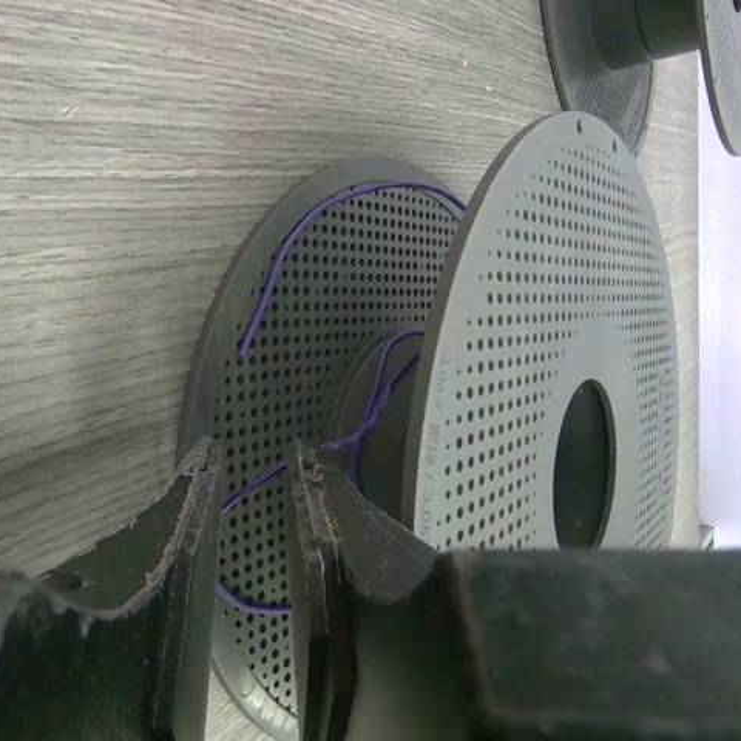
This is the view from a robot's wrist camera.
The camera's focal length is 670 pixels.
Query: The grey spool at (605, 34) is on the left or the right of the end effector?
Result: right
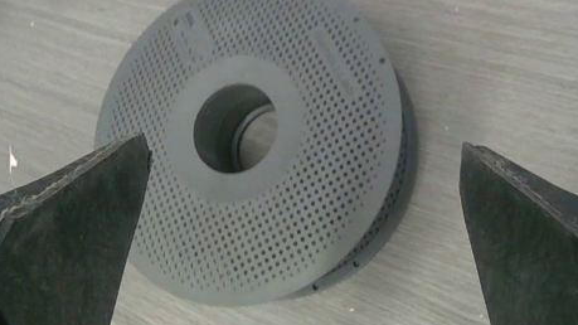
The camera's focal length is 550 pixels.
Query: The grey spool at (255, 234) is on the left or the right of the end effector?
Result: left
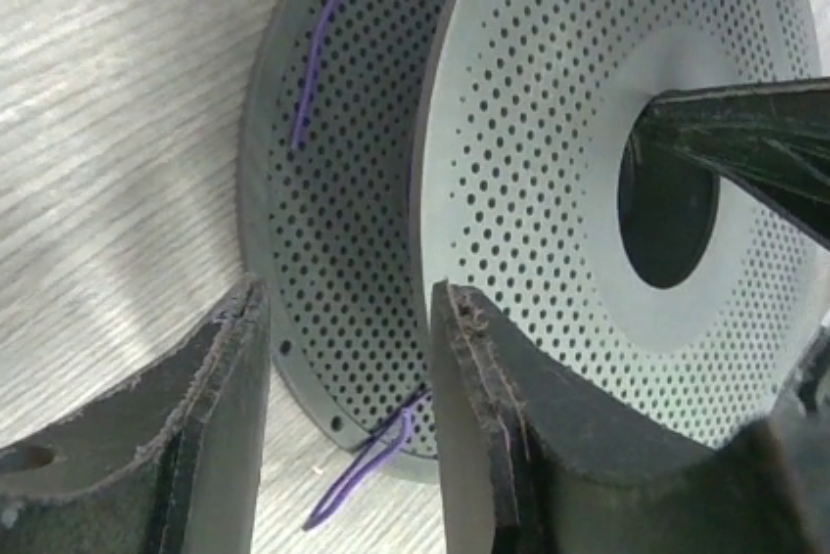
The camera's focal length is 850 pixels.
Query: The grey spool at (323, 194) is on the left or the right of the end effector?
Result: left
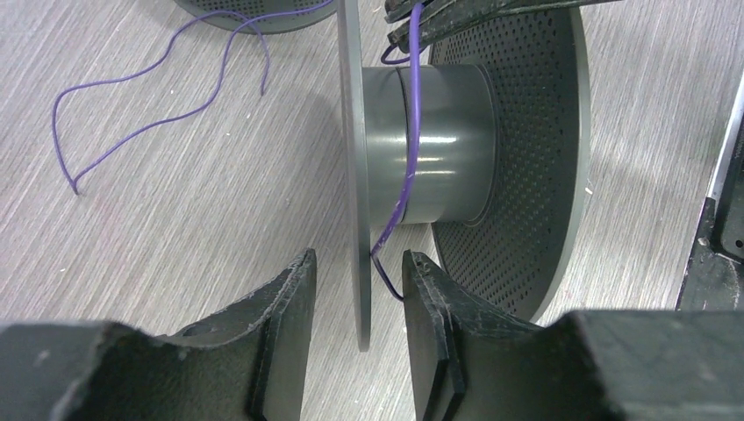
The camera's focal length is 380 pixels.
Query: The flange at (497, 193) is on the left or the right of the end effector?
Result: right
